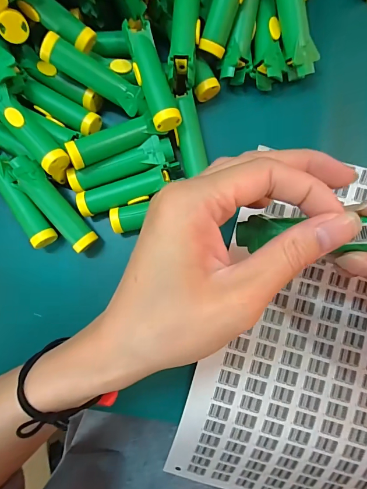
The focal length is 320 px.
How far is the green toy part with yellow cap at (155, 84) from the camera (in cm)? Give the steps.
Endpoints: (126, 21), (166, 132)
Real span: about 8.5 cm
Span in pixels = sqrt((166 - 126)^2 + (132 - 21)^2) = 118 px
Depth = focal length * real span / span in pixels = 320 * 8.5 / 118 = 23.1 cm
